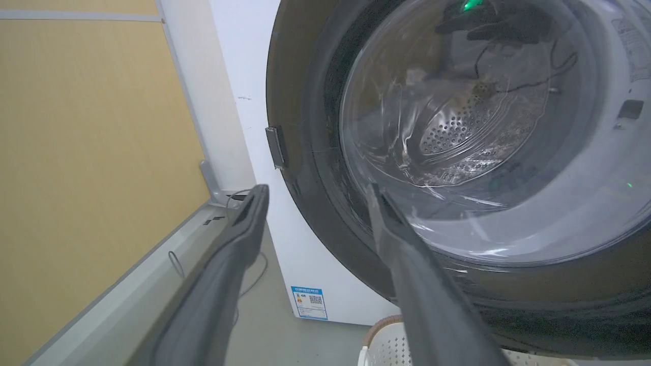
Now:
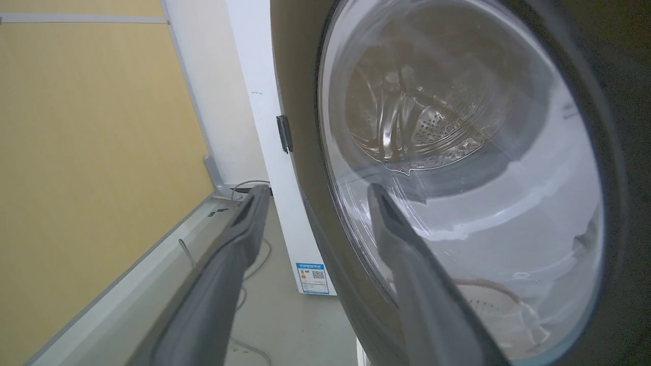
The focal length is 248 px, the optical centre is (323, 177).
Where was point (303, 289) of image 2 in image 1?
[300, 313]
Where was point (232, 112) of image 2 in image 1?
[229, 115]
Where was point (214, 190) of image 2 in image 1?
[211, 197]
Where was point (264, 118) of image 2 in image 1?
[253, 127]
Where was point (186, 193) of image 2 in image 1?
[180, 201]
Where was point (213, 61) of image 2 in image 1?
[209, 62]
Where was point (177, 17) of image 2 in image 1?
[172, 15]
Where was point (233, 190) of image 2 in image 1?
[229, 197]
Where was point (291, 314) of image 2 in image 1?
[285, 341]
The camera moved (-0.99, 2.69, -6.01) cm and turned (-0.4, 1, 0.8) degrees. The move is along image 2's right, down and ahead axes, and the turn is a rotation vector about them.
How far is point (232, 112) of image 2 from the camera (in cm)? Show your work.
Same point in image 1: (229, 115)
Lens distortion: small
Without the rotation = (229, 115) rotated by (0.4, -1, -0.8) degrees = (223, 114)
Disparity in x = 223 - 232 = -9 px, too small to triangulate
Estimated depth ~ 99.5 cm
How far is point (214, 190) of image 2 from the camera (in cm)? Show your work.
Same point in image 1: (211, 197)
Lens distortion: small
Without the rotation = (211, 197) rotated by (0.4, -1, -0.8) degrees = (206, 197)
Disparity in x = 206 - 214 = -8 px, too small to triangulate
Estimated depth ~ 111.9 cm
